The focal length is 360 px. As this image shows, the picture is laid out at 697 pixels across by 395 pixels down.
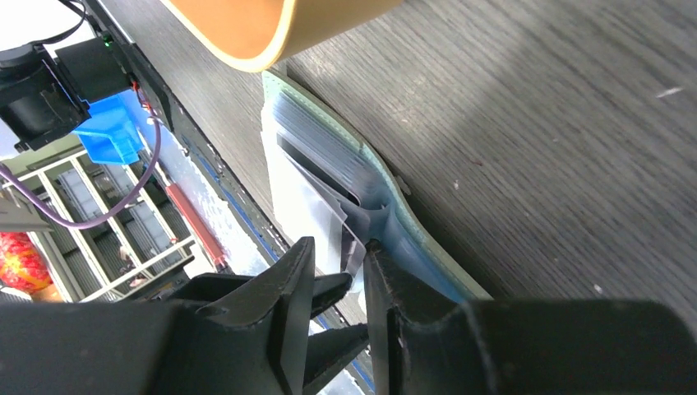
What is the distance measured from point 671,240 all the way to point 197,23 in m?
0.114

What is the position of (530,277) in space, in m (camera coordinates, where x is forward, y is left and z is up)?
(0.104, -0.055, -0.022)

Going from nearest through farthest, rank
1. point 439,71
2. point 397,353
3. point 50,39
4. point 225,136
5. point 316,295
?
point 397,353, point 439,71, point 316,295, point 225,136, point 50,39

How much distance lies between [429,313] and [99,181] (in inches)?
180.55

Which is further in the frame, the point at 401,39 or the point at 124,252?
the point at 124,252

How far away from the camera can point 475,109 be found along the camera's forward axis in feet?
0.291

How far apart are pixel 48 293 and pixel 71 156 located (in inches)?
56.71

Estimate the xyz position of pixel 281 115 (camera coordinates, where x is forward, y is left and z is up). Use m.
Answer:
(0.149, 0.026, 0.036)

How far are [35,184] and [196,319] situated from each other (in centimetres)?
469.9

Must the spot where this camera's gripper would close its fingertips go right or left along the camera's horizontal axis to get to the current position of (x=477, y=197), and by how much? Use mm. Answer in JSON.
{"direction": "right", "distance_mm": 42}

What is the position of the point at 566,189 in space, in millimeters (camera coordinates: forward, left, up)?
(81, -51, 3)

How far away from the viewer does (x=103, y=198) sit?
12.206ft

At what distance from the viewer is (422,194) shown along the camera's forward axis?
0.124m

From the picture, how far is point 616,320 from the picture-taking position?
0.033 meters

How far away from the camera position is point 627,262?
0.257 ft

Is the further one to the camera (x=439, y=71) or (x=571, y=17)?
(x=439, y=71)

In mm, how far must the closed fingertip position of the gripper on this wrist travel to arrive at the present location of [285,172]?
39

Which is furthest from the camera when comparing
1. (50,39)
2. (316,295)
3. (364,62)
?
(50,39)

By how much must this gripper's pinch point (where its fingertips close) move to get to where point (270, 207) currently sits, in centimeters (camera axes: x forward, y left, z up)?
(14.3, 5.7, 1.3)

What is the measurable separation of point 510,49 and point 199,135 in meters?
0.341

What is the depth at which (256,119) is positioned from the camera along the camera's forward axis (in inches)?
8.32

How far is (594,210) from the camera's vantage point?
7.8cm

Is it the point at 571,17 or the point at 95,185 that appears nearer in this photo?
the point at 571,17

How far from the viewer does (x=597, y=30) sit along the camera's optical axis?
0.200 feet

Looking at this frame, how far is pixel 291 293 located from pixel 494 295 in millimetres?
74

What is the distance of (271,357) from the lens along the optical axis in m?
0.064

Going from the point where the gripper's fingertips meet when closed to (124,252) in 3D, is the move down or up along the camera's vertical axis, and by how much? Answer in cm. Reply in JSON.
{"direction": "down", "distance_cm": 47.7}
